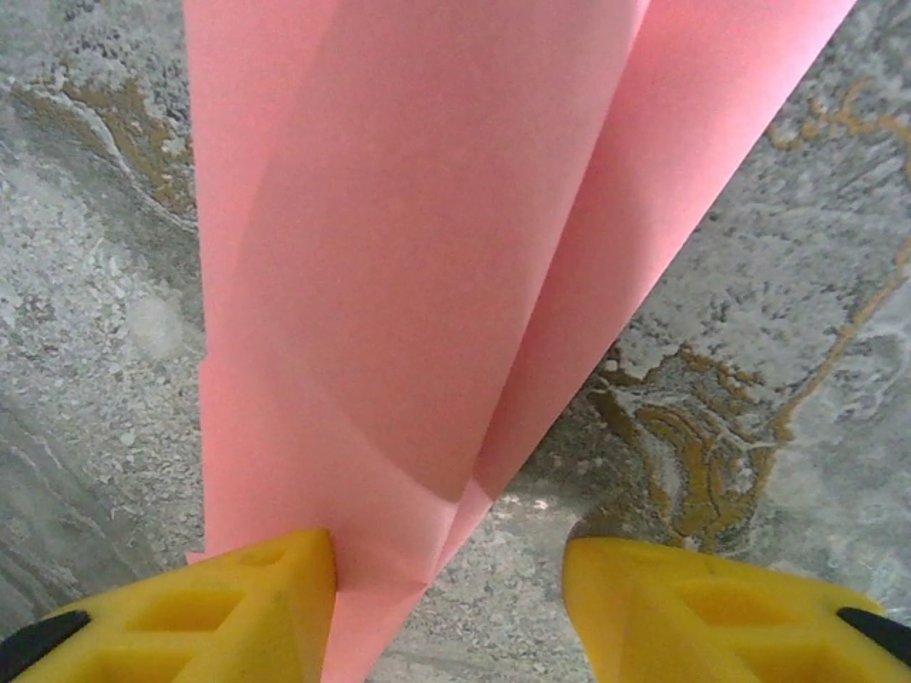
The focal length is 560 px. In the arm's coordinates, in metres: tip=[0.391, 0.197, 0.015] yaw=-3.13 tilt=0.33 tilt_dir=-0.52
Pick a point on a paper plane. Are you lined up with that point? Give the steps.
Paper plane: pixel (413, 256)
Spot straight below the gripper: (465, 547)
Gap right in the picture ≈ -0.004 m
Gap up in the picture ≈ 0.051 m
Picture right, in the arm's axes = (cos(yaw), sin(yaw)) = (cos(-3.13), sin(-3.13)) = (-1.000, -0.012)
Picture up, in the arm's axes = (-sin(yaw), cos(yaw)) = (0.012, -1.000)
Move = gap right × picture right + gap up × picture up = -0.004 × (-1.000, -0.012) + 0.051 × (0.012, -1.000) = (0.005, -0.051) m
New position = tip + move = (0.391, 0.197) + (0.005, -0.051) = (0.396, 0.146) m
Distance to move = √(0.005² + (-0.051)²) = 0.051 m
Lined up (within 0.02 m)? 0.051 ≥ 0.02, so no
